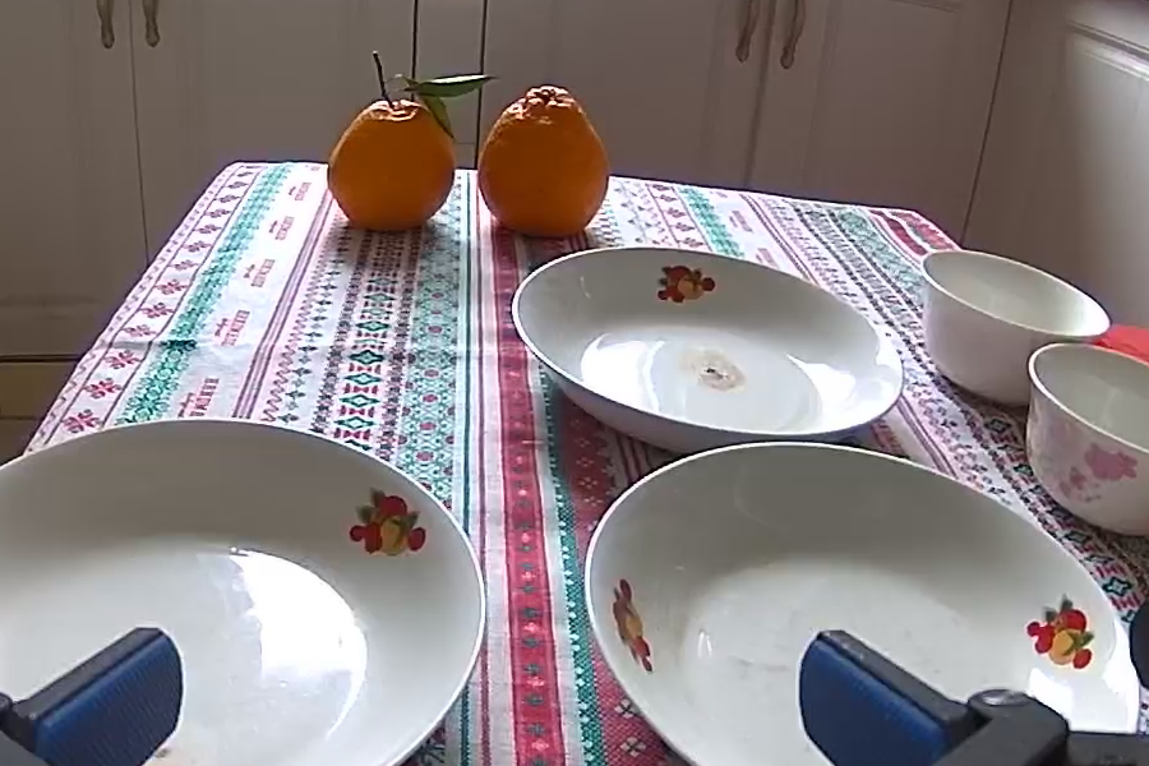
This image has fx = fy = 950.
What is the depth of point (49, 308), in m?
1.28
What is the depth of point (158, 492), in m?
0.32
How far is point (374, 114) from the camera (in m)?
0.56
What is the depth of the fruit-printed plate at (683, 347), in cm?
42.8
